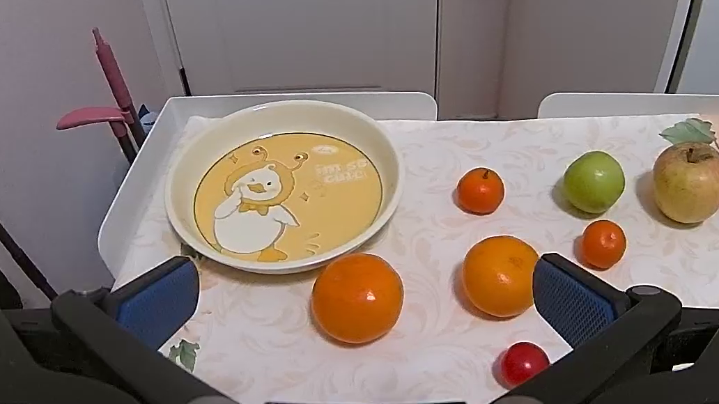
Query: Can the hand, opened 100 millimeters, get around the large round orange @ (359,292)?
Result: yes
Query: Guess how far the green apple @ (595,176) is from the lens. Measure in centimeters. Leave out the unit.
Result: 39.2
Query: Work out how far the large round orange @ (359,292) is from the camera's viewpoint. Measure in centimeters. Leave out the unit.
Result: 31.9
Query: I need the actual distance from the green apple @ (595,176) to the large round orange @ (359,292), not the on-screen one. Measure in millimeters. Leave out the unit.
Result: 214
